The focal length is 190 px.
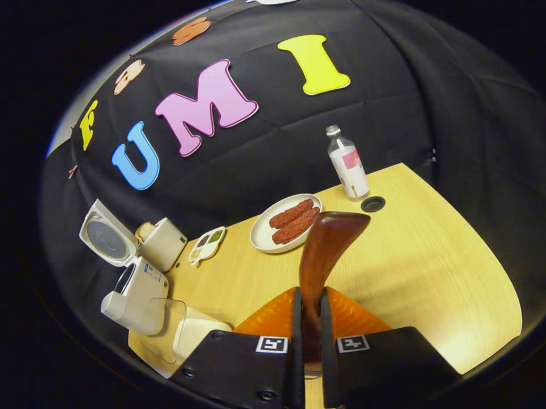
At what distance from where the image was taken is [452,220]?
0.183 metres

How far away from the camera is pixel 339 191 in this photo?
46.5 cm

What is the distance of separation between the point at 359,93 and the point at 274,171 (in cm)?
42.7

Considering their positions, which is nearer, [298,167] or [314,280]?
[314,280]

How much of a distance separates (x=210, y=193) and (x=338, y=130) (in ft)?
1.872

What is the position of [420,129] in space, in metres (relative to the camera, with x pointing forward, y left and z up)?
(0.448, -0.519, 0.329)

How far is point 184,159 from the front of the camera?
0.651 metres

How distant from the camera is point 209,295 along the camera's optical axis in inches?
14.75

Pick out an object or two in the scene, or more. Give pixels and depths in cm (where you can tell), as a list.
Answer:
- cooker [136,289]
- toaster [162,237]: 65.7 cm
- wooden table [429,273]: 15.3 cm
- bottle [347,165]: 33.9 cm
- brown wooden spoon [327,245]: 9.4 cm
- small sectioned dish [207,246]: 58.4 cm

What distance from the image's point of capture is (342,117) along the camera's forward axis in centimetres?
49.3

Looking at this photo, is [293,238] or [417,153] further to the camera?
[417,153]

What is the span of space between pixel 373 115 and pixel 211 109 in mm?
551

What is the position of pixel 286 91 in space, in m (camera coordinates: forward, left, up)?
(0.473, -0.021, 0.404)

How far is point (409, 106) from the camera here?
1.354 feet

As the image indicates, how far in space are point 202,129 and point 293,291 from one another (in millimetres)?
654

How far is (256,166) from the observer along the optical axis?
63.4 cm

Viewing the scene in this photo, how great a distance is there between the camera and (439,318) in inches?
3.73

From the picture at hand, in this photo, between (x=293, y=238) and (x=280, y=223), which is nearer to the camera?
(x=293, y=238)
